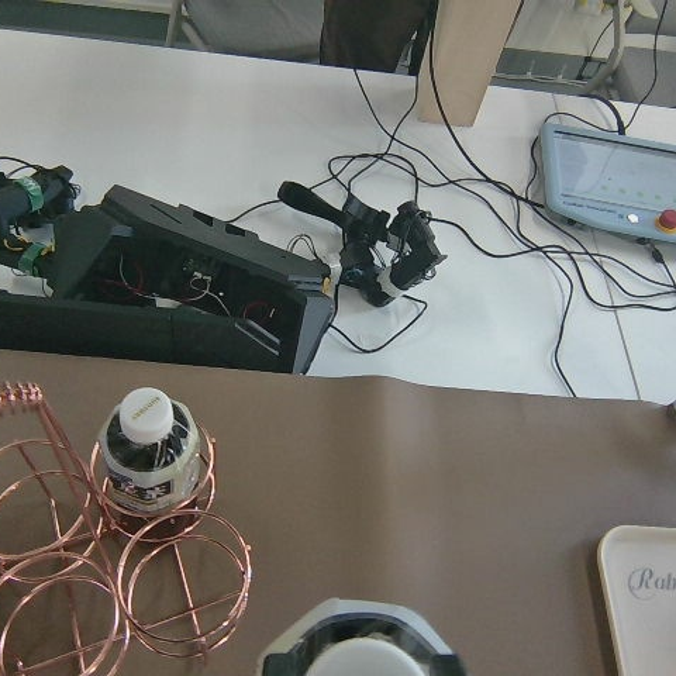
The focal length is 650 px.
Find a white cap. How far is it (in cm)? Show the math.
Pixel: (145, 409)
Edges: (146, 387), (146, 444)
Span in pixels = 444 − 387 = 57 px
True span ≈ 3.3 cm
Depth = focal length × true span ÷ span in pixels = 650 × 3.3 ÷ 57 = 37.6 cm
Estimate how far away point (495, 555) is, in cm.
58.3
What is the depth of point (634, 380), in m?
0.849
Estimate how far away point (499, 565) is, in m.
0.579
